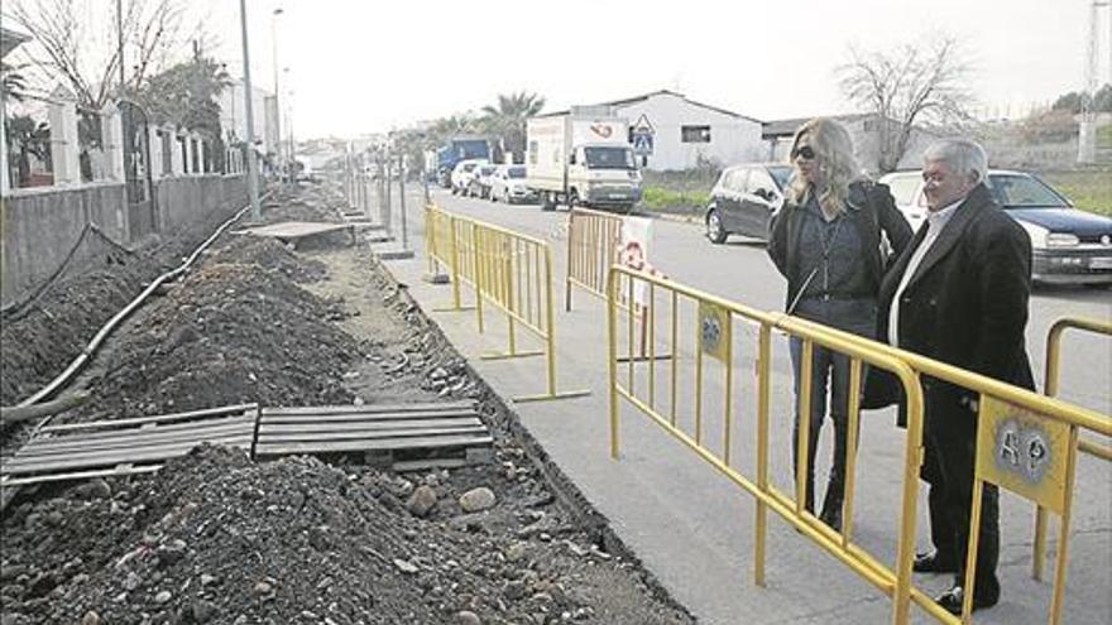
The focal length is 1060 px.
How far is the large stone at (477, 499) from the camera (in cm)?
577.7
